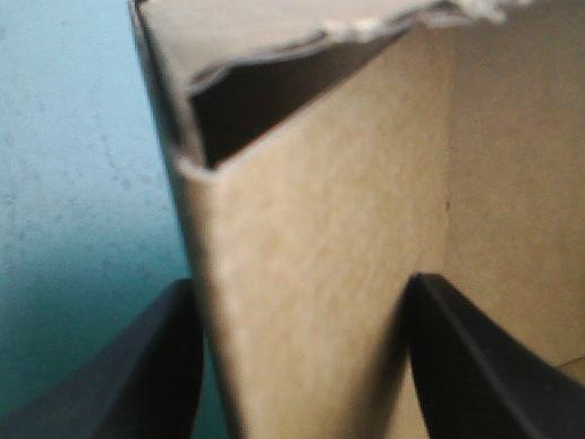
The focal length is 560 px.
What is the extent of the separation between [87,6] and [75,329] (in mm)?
194

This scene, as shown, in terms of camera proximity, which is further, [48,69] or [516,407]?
[48,69]

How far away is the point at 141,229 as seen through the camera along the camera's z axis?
0.336 metres

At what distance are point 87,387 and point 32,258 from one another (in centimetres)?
24.5

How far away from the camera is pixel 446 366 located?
98 mm

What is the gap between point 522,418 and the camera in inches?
2.75

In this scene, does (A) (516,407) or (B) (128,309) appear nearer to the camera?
(A) (516,407)

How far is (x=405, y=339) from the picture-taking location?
0.448ft

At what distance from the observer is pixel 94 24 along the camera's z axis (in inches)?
13.52

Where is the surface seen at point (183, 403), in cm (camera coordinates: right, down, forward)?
(-2.0, 3.3, 10.6)

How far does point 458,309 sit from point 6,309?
255 mm

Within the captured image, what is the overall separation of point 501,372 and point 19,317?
268 millimetres

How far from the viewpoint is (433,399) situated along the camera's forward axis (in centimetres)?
10.6

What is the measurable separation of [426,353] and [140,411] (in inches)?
2.11

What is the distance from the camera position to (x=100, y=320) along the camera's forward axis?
312 mm

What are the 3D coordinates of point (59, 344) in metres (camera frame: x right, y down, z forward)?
(-0.119, 0.063, 0.298)

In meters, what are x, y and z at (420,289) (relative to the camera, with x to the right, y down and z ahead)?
(0.025, 0.014, 0.112)

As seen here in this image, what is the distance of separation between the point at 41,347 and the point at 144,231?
0.081 m

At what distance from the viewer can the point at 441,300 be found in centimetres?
10.4

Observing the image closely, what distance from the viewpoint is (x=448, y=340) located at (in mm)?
96

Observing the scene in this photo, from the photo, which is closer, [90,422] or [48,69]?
[90,422]
